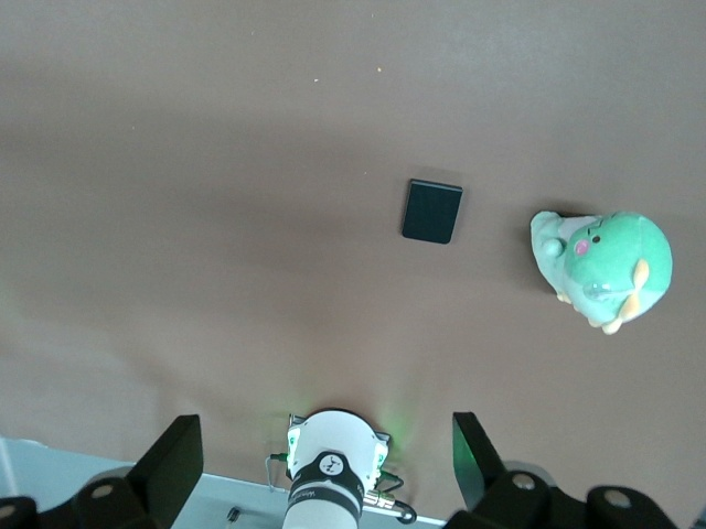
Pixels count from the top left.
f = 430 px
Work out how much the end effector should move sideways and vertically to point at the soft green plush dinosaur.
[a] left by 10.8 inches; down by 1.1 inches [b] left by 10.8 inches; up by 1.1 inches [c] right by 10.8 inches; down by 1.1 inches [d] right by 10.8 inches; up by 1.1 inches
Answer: d
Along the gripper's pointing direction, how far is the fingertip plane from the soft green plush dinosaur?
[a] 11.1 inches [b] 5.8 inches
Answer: a
